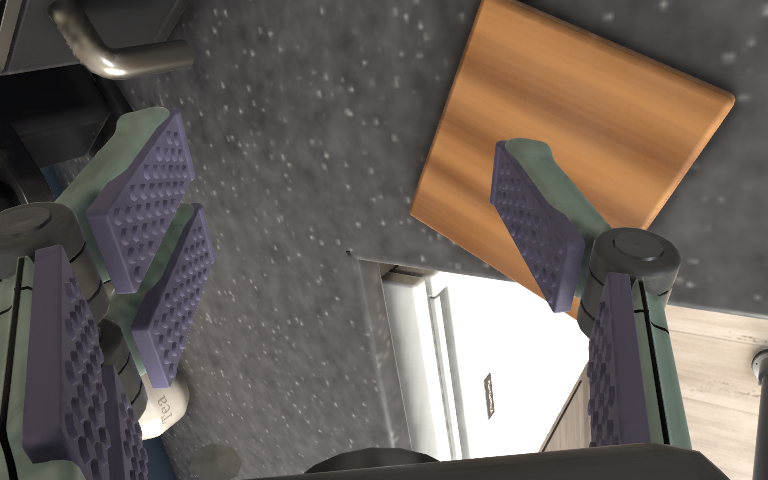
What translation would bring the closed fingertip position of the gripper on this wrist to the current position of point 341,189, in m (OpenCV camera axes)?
(-0.034, -0.042, 0.407)

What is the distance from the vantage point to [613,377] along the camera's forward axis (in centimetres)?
7.7

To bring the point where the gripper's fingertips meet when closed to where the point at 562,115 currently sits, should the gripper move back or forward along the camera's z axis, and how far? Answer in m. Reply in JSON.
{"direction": "forward", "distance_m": 0.233}

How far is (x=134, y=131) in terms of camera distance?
0.12 meters

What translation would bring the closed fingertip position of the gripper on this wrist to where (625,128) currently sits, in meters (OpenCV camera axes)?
(0.162, -0.063, 0.213)

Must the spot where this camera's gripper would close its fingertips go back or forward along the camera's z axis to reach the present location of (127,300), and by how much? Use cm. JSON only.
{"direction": "back", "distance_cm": 2.2}

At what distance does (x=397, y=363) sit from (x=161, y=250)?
579mm

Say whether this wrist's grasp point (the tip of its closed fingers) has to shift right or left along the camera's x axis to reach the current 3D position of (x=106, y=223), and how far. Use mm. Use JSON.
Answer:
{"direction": "left", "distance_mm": 38}

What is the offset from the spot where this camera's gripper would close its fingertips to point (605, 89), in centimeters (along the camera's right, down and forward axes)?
(14.8, -8.7, 21.1)

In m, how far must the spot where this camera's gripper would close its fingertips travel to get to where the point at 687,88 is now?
0.27

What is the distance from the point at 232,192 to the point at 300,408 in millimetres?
314

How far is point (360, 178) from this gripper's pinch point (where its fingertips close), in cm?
39.1

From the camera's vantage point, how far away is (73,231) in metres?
0.09

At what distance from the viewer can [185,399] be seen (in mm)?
925

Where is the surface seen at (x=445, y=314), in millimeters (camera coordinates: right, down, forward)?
(78, 94, 684)

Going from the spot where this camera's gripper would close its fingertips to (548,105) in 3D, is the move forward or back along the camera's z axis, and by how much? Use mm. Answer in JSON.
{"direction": "forward", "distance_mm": 235}

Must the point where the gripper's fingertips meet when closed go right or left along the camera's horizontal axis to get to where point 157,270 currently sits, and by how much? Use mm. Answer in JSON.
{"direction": "left", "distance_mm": 41}

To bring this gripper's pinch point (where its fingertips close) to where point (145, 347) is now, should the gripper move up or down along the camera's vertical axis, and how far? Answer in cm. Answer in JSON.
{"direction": "down", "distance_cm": 2.9}

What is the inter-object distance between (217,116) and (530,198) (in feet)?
1.80

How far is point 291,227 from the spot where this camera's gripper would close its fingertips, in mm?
485
